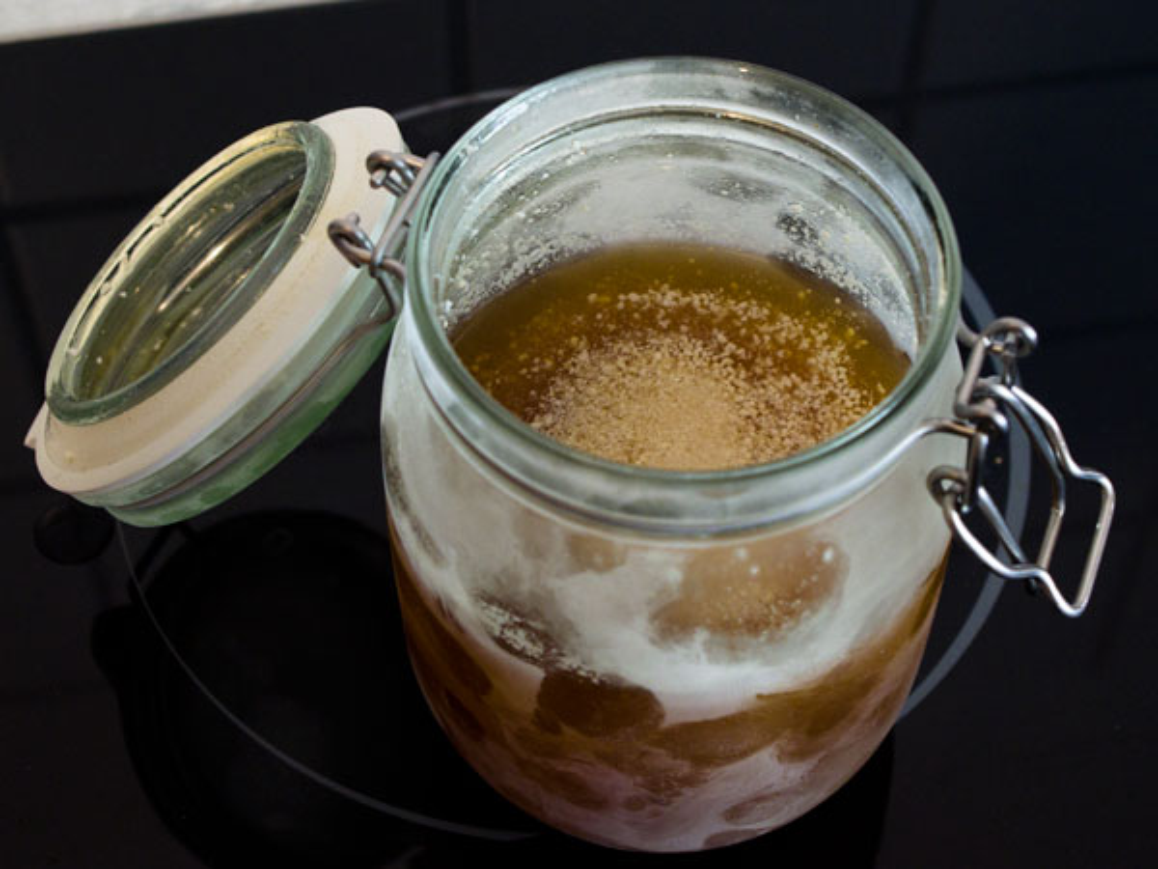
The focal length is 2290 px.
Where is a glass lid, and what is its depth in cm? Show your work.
Location: (220, 325)
Edges: (89, 503), (379, 112)
Apparent size = sqrt((379 - 89)**2 + (503 - 112)**2) = 487 px
Physical size ~ 9.9 cm
Distance = focal length * physical size / apparent size = 2290 * 9.9 / 487 = 46.6 cm
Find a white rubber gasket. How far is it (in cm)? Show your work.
Location: (238, 348)
Edges: (83, 495), (404, 147)
Apparent size = sqrt((404 - 83)**2 + (495 - 147)**2) = 473 px
Physical size ~ 9.3 cm
Distance = focal length * physical size / apparent size = 2290 * 9.3 / 473 = 45.0 cm
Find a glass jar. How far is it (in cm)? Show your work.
Location: (531, 530)
Edges: (122, 252), (1079, 607)
Apparent size = sqrt((1079 - 122)**2 + (607 - 252)**2) = 1021 px
Physical size ~ 19.5 cm
Distance = focal length * physical size / apparent size = 2290 * 19.5 / 1021 = 43.7 cm
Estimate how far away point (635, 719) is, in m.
0.420
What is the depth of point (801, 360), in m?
0.465
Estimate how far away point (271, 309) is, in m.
0.448
